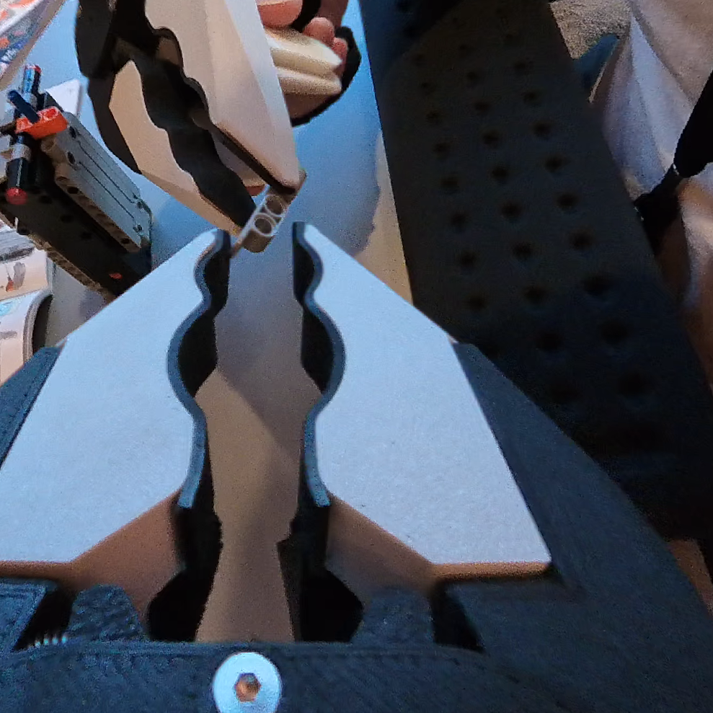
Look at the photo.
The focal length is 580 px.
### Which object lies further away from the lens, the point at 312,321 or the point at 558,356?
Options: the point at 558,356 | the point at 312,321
the point at 558,356

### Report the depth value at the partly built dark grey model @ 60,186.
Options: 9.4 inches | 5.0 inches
9.4 inches

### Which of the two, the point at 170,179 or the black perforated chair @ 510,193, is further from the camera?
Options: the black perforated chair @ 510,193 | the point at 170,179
the black perforated chair @ 510,193

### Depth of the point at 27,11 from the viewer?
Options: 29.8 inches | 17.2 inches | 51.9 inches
17.2 inches

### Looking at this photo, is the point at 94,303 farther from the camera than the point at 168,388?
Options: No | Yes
Yes

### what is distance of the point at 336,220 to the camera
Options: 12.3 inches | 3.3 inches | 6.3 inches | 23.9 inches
12.3 inches

